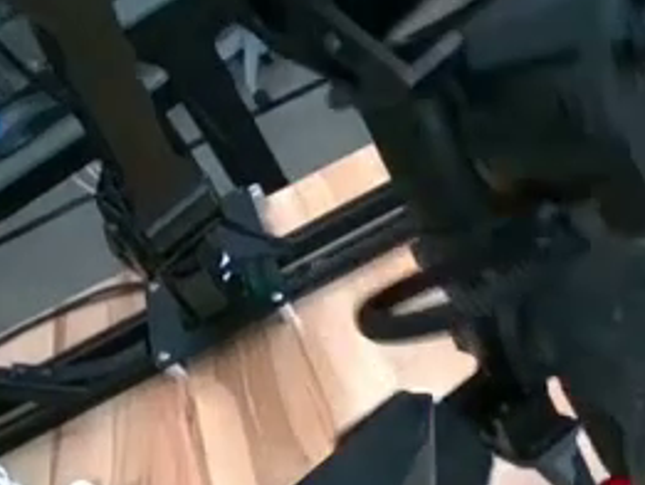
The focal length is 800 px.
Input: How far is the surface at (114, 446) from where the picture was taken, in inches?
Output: 26.7
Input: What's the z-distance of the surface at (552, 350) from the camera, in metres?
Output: 0.276
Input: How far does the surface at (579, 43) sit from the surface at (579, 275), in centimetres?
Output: 8.0
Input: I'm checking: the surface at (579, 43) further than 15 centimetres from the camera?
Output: Yes
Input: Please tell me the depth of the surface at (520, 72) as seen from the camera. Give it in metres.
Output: 0.236
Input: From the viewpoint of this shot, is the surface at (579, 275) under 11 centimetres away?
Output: No
